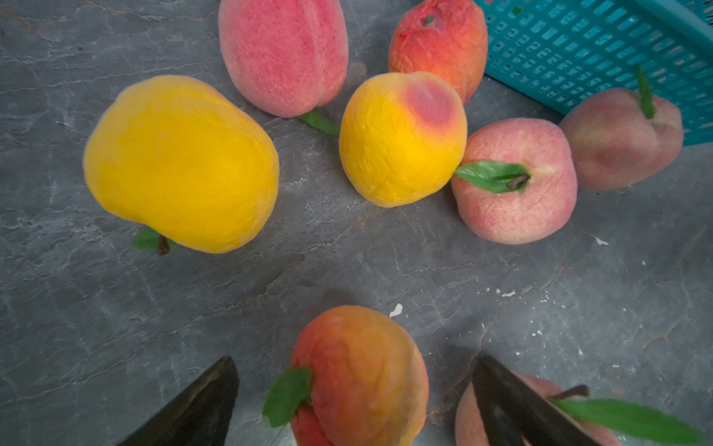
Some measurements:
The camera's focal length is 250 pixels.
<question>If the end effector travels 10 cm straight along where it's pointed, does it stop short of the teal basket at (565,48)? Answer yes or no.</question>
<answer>yes</answer>
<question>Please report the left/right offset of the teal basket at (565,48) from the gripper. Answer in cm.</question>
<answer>16.6 cm right</answer>
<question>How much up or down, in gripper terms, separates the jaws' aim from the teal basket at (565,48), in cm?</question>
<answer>11.6 cm up</answer>
